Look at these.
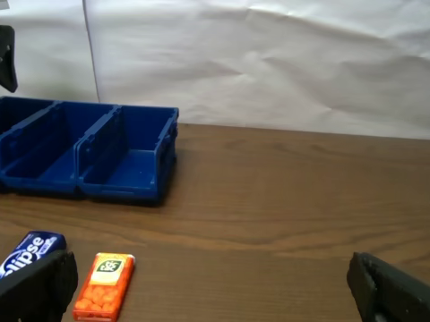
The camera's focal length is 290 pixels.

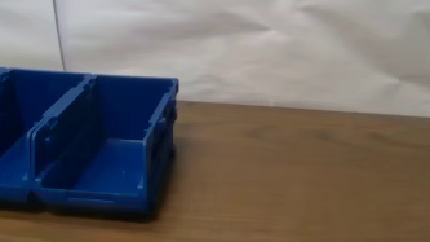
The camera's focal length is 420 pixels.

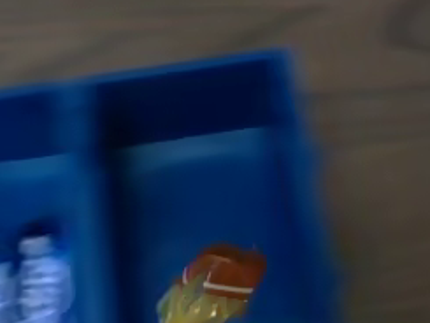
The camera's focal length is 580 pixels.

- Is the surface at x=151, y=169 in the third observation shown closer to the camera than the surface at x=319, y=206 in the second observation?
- yes
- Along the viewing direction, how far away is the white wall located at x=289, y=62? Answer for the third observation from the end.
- 54.4 cm
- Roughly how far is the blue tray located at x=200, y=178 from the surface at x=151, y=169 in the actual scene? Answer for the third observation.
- 2.9 cm
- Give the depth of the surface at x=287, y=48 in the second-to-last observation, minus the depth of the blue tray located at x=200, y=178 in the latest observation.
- 24.5 cm
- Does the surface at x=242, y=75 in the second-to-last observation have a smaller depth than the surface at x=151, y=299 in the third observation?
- no
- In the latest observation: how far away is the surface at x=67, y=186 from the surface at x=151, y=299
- 8.2 cm
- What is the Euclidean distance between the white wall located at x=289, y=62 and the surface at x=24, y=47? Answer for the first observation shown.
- 50.5 cm
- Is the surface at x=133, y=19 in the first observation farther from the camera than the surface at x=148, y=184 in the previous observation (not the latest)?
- yes
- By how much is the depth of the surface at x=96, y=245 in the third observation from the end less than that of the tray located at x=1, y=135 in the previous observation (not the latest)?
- 15.0 cm
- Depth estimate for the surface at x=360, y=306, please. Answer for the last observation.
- 31.4 cm
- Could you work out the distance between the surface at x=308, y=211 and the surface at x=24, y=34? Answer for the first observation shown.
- 59.1 cm
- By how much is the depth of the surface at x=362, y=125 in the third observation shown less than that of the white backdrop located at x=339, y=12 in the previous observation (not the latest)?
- 20.4 cm
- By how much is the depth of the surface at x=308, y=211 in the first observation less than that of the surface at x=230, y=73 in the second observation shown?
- 21.0 cm
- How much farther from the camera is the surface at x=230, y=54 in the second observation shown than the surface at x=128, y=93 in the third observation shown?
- 31.2 cm
